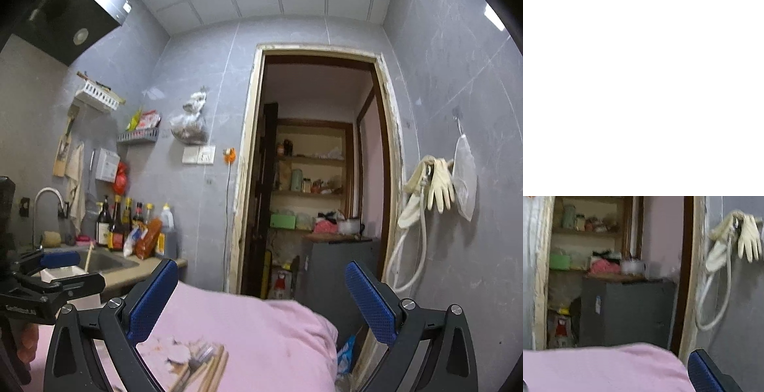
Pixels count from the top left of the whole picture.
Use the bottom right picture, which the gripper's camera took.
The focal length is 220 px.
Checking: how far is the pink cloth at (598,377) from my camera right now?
42.4 cm
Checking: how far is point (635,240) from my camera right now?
210.1 cm
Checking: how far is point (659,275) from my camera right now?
172.6 cm
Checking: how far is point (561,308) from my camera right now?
194.4 cm
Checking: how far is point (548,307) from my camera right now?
197.9 cm
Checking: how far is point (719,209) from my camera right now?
103.6 cm
